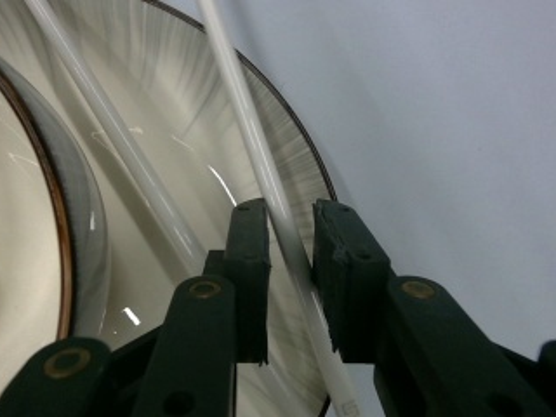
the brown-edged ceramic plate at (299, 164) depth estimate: 0.10 m
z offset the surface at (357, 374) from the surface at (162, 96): 0.04 m
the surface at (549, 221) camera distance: 0.16 m
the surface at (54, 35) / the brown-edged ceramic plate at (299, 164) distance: 0.07 m
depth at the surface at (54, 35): 0.09 m
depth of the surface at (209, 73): 0.10 m
